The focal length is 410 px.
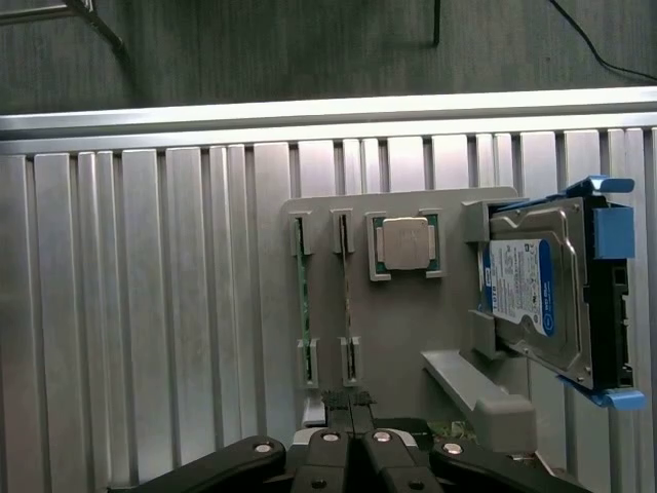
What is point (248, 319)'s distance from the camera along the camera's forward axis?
0.361m

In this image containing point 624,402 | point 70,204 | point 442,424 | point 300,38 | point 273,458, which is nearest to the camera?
point 273,458

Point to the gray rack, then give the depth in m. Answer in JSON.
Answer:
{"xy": [411, 329], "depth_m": 0.355}

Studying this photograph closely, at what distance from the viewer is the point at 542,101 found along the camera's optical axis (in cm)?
36.0

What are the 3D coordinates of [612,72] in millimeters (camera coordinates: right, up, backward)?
(877, 551, -1232)

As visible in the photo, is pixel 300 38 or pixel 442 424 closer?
pixel 442 424

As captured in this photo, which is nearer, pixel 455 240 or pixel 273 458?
pixel 273 458

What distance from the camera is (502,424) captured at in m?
0.218

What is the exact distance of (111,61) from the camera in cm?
120.7

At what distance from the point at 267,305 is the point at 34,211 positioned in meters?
0.228

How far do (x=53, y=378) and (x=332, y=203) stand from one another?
0.296 metres

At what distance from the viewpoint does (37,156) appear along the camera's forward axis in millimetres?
361

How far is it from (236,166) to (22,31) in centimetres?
133.6

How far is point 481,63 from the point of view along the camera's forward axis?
122.5 centimetres

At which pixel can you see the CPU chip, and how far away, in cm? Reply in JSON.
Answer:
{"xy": [406, 245], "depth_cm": 34.0}

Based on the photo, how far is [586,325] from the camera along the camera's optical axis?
8.20 inches

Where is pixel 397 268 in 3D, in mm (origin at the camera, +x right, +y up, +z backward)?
(59, -15, -340)

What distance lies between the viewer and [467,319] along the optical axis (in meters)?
0.356

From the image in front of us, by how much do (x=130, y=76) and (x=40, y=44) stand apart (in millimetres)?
294
